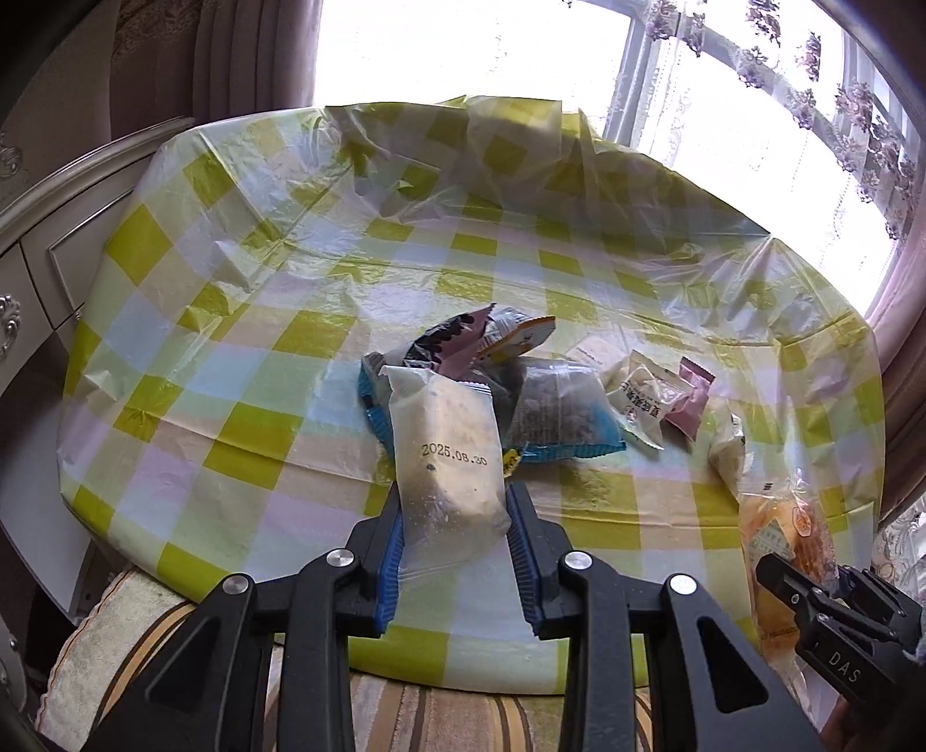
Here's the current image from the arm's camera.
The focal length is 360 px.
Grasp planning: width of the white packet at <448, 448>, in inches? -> around 1.4 inches
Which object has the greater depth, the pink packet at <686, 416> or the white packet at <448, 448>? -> the pink packet
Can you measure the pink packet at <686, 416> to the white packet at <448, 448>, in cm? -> around 22.6 centimeters
